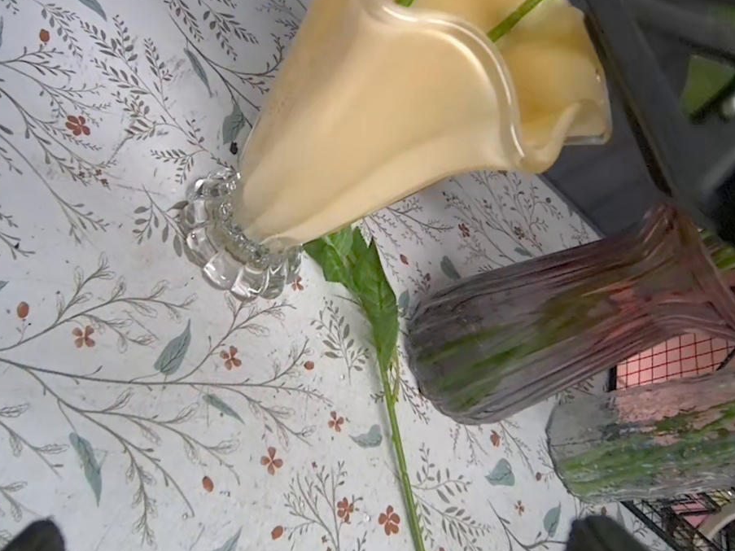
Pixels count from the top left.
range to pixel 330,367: 382 millimetres
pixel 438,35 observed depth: 177 millimetres
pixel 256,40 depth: 450 millimetres
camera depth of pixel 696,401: 423 millimetres
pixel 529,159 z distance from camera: 190 millimetres
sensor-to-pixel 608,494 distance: 477 millimetres
